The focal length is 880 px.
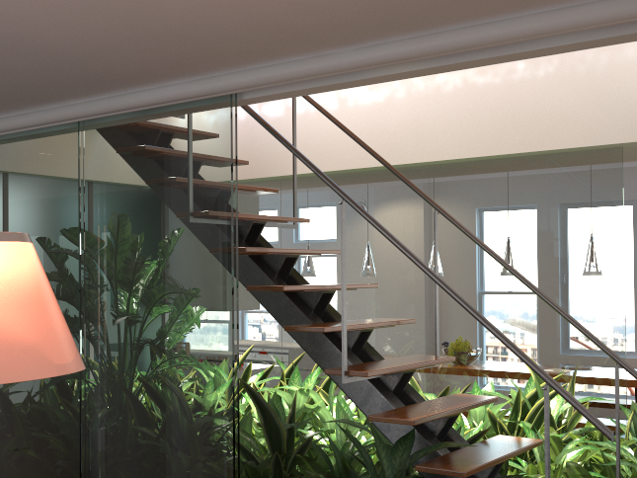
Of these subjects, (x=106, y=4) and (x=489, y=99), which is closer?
(x=106, y=4)

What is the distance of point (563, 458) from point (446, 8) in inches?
93.9

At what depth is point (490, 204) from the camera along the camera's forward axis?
5.51m

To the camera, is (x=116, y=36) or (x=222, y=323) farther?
(x=222, y=323)

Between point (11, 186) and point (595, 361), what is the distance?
3.36 meters

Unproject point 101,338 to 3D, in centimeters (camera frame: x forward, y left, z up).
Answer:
(388, 98, -45)

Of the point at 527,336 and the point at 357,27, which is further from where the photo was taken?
the point at 527,336

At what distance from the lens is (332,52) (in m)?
3.13

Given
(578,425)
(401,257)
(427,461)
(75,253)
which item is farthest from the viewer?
(401,257)

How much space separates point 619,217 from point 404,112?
1474 mm

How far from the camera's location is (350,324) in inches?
146

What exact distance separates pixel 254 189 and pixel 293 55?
1.37m

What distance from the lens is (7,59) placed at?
3.10 m

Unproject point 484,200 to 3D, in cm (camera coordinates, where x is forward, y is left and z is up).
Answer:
(553, -102, 23)

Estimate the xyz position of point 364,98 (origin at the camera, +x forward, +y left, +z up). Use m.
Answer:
(5.87, -0.30, 0.93)

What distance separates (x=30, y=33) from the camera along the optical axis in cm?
277

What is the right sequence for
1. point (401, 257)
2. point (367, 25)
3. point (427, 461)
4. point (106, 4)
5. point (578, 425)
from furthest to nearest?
point (401, 257)
point (578, 425)
point (427, 461)
point (367, 25)
point (106, 4)

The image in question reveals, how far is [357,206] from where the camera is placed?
340 centimetres

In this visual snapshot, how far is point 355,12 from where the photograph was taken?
8.71ft

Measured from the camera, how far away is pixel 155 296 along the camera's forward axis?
12.1 ft

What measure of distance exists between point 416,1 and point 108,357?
2144mm

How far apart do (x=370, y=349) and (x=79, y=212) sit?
1475 mm

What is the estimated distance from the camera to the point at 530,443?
12.1ft
